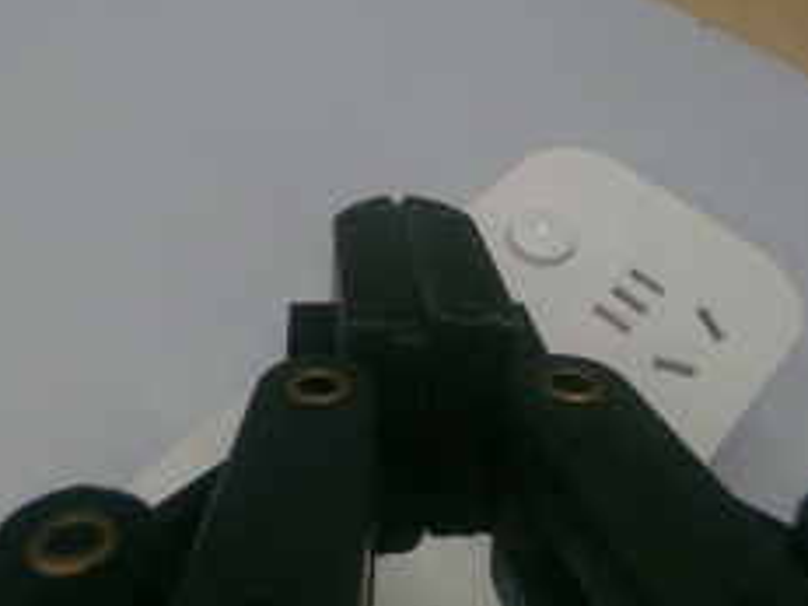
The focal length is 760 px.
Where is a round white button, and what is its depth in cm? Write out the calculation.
Position in the image: (540, 229)
Edges: (508, 236), (575, 236)
Size in the image = 575 − 508 = 67 px
True size ≈ 1.4 cm
Depth = focal length × true size / size in the image = 760 × 1.4 / 67 = 15.9 cm
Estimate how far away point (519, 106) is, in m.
0.235
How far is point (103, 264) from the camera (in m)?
0.200
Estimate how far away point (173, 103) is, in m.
0.238
